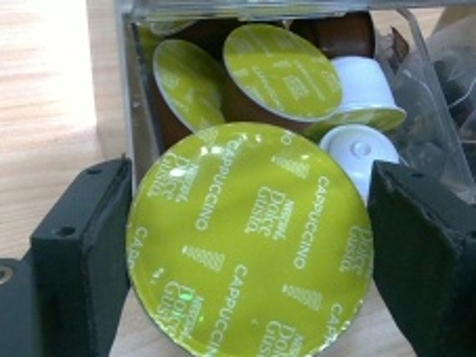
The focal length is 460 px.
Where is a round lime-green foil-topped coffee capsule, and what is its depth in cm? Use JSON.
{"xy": [250, 238], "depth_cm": 8.6}
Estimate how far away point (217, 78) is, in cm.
20.5
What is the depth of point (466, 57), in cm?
25.2
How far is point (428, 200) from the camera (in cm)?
8.2
